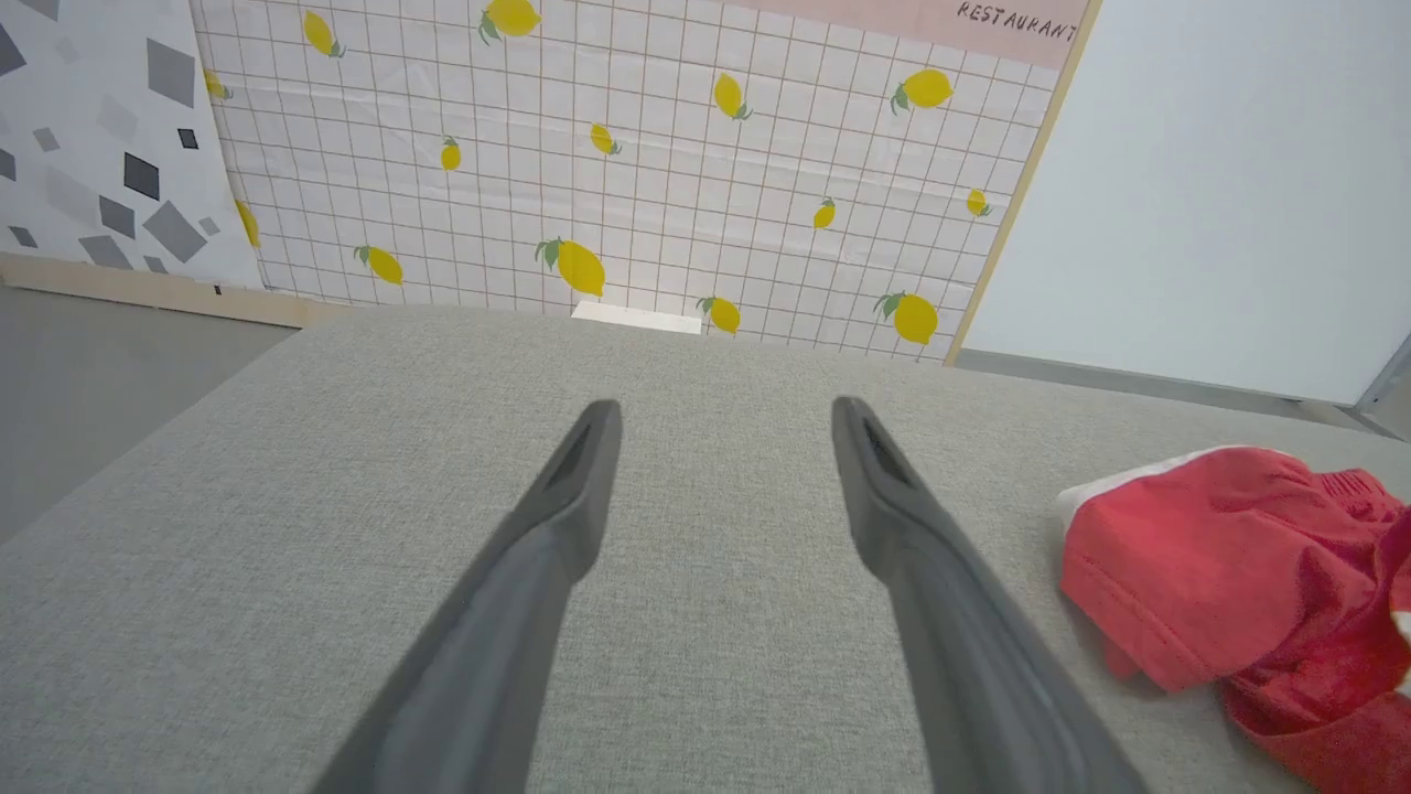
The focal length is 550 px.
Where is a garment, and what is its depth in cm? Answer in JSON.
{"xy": [1235, 551], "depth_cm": 21.9}
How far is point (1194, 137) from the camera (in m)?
0.955
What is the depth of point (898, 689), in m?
0.209
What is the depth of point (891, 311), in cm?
97.0
